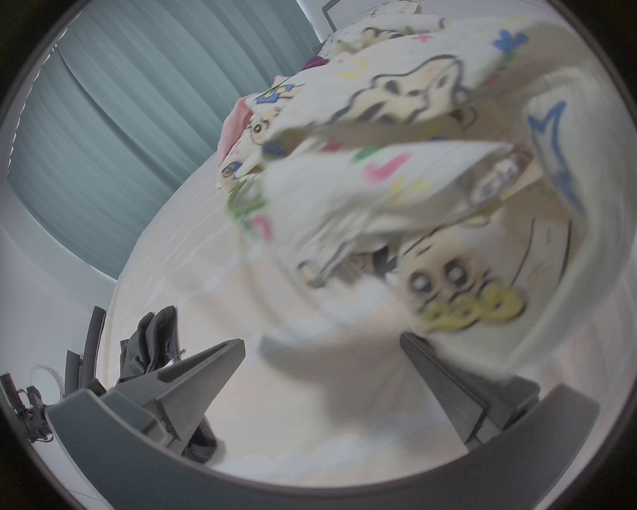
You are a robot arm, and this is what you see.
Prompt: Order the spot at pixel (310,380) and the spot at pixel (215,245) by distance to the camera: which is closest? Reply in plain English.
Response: Of the spot at pixel (310,380) and the spot at pixel (215,245), the lower depth value goes to the spot at pixel (310,380).

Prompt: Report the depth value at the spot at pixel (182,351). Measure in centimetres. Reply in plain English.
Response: Measured from the camera, the spot at pixel (182,351) is 12.4 cm away.

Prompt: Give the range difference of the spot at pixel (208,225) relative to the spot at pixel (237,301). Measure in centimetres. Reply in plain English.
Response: The range offset of the spot at pixel (208,225) beyond the spot at pixel (237,301) is 10.8 cm.

